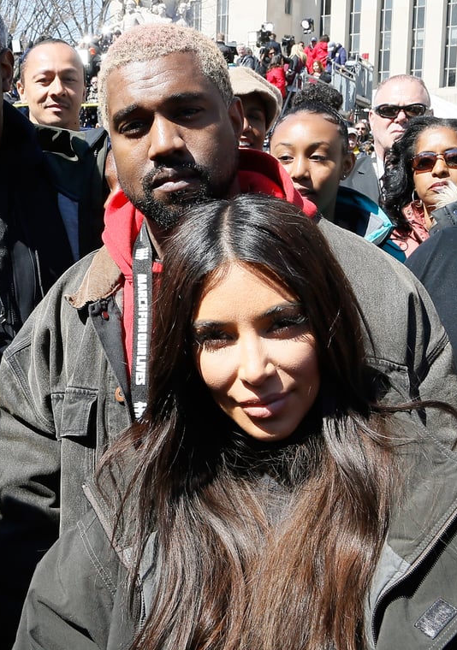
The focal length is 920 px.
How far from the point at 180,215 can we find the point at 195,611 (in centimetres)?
108

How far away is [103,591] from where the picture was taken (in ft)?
5.84

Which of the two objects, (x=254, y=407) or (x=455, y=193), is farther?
(x=455, y=193)

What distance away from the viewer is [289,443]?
6.37 ft

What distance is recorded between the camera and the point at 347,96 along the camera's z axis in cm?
2613

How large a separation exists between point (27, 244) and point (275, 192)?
1000mm

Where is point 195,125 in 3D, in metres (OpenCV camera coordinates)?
(-0.09, -0.54, 2.52)

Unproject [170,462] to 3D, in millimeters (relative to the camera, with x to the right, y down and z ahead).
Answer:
(-121, 288, 1926)

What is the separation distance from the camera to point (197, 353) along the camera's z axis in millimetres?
1906

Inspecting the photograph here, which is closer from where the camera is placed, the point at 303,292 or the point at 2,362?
the point at 303,292

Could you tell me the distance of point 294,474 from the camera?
6.23ft

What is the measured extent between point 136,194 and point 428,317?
85 centimetres

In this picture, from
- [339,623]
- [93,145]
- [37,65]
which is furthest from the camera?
[37,65]

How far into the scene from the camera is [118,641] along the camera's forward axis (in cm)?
175

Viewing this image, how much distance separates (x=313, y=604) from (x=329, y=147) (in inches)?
105

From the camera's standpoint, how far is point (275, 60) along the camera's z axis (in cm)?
2053

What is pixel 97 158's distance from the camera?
3.72m

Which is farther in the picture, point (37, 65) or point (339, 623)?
point (37, 65)

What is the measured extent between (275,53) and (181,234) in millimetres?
20304

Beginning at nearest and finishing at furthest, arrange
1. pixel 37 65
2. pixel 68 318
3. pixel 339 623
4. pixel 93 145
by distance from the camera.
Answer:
pixel 339 623
pixel 68 318
pixel 93 145
pixel 37 65

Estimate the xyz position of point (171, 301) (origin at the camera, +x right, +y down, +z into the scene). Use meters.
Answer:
(-0.12, -0.05, 1.89)

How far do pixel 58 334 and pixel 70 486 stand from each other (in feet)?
1.41

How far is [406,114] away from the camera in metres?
5.41
